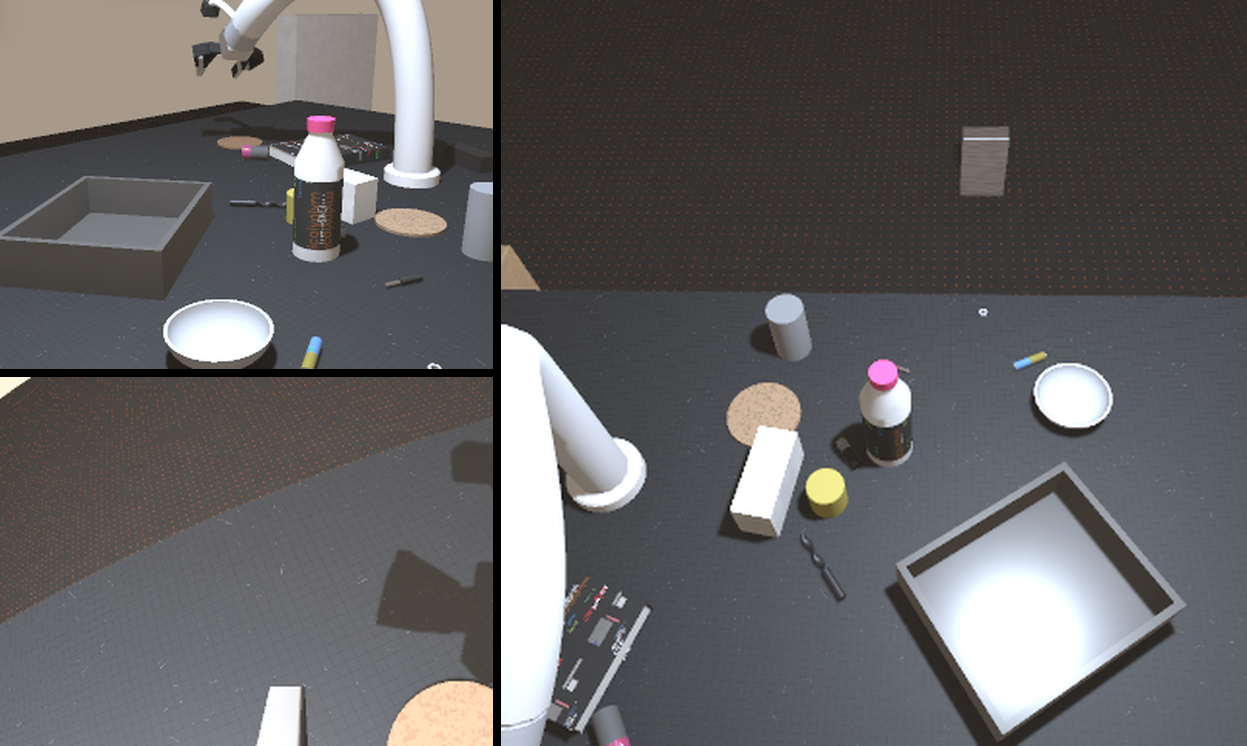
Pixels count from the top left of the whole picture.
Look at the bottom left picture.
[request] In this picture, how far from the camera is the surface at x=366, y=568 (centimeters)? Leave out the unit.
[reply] 28.2
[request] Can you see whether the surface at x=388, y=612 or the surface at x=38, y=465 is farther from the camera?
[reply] surface at x=38, y=465
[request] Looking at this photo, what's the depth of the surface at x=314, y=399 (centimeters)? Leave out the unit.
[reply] 182.4
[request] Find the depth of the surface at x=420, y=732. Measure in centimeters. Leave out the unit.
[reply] 20.8
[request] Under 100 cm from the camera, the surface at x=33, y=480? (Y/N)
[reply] N
